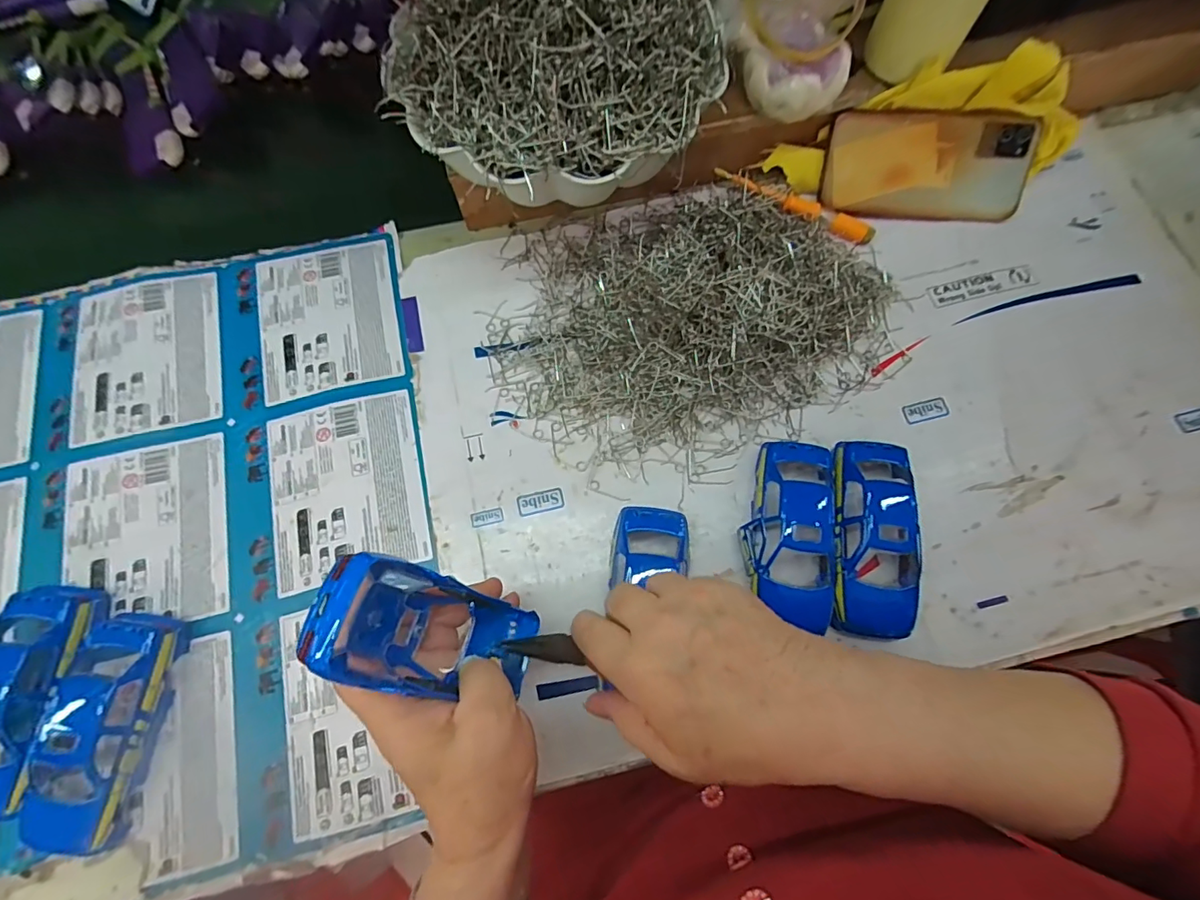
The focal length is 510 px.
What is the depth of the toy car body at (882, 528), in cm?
33.7
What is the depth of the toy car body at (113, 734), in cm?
30.6
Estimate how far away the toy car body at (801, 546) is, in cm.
33.9
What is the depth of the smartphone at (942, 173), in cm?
41.9
